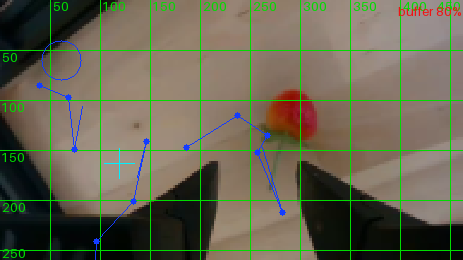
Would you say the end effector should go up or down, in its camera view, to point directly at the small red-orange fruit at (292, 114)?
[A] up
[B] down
A
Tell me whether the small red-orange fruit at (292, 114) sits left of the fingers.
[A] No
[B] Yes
A
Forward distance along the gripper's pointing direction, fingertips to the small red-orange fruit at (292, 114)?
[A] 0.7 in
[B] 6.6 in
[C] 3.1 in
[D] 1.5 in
A
